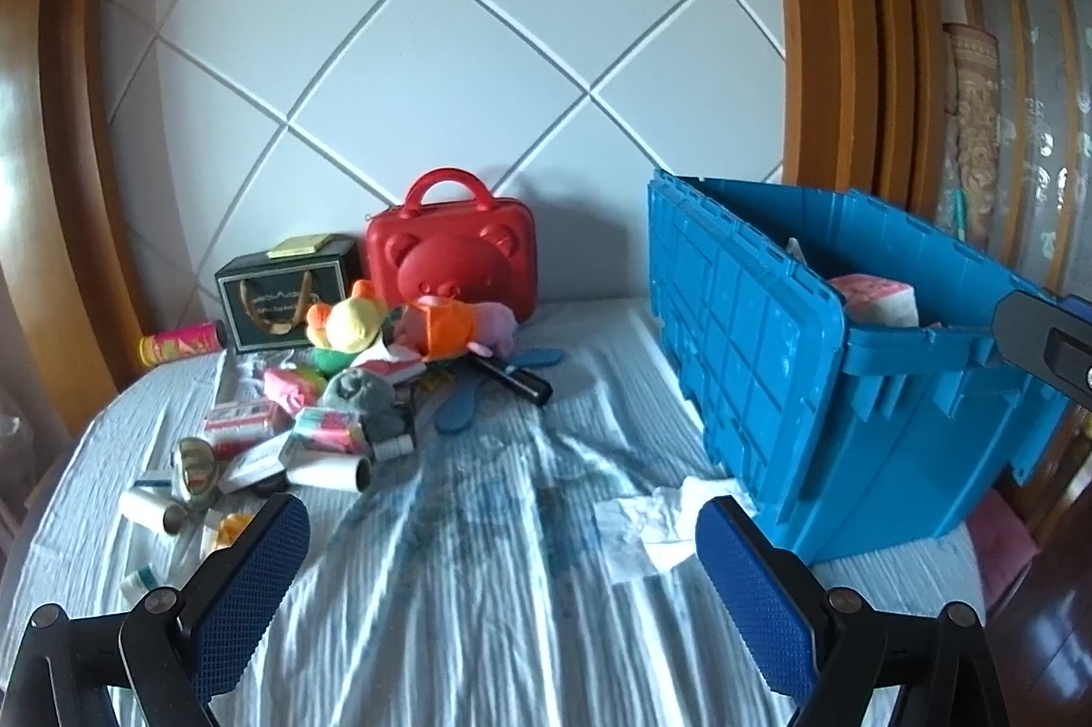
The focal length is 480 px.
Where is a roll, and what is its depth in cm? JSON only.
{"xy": [339, 472], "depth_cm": 52.4}
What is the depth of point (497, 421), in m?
0.654
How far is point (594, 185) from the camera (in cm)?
90.4
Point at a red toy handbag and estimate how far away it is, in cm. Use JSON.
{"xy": [472, 250], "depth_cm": 77.8}
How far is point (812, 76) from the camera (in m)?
0.691
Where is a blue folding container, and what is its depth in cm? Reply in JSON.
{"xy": [860, 437], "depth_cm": 28.0}
